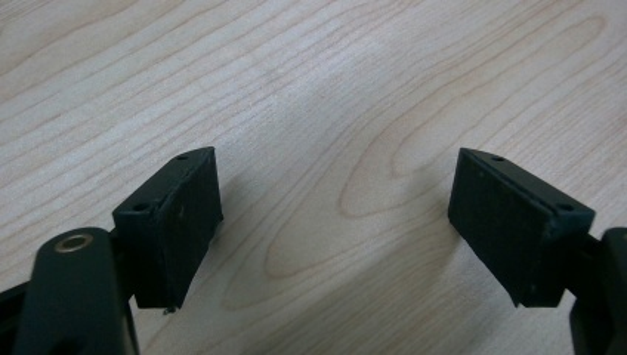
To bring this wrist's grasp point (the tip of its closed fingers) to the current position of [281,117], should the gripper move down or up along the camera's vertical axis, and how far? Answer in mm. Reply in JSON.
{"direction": "up", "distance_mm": 23}

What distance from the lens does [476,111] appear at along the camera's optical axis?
11.4cm

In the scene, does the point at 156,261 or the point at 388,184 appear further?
the point at 388,184

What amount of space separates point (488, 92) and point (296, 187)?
77 mm

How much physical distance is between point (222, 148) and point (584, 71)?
0.443 ft

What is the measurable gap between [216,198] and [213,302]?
0.109ft

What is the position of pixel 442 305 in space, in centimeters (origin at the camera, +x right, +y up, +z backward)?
(4.0, -3.9, -9.8)

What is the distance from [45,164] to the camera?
0.351 feet

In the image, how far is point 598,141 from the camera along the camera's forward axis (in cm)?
11.1

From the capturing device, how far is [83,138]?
0.110 meters

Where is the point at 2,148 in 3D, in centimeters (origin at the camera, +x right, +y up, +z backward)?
(-10.6, 1.0, -10.8)

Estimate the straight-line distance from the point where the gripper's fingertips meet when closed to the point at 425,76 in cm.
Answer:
5.0

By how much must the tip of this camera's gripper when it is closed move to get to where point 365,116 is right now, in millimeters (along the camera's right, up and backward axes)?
(8, 24, -1)

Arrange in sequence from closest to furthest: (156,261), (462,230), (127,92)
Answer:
(156,261) → (462,230) → (127,92)

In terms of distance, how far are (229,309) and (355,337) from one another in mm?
39

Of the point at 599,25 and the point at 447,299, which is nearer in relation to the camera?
the point at 447,299

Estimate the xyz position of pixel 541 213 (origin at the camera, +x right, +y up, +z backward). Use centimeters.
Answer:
(4.5, -0.7, -6.3)

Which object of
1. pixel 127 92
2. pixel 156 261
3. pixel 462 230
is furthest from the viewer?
pixel 127 92

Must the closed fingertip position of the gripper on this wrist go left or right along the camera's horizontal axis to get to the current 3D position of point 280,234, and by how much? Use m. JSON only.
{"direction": "left", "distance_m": 0.021}

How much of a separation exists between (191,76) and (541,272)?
11.8 cm

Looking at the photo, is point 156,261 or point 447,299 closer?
point 156,261

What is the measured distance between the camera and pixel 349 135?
0.364ft

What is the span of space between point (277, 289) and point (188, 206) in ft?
0.136

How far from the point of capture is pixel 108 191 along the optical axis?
10.5 cm

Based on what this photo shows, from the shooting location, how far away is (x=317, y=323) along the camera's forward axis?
9.7 cm

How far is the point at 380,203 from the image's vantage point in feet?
0.346

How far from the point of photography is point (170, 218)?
65mm
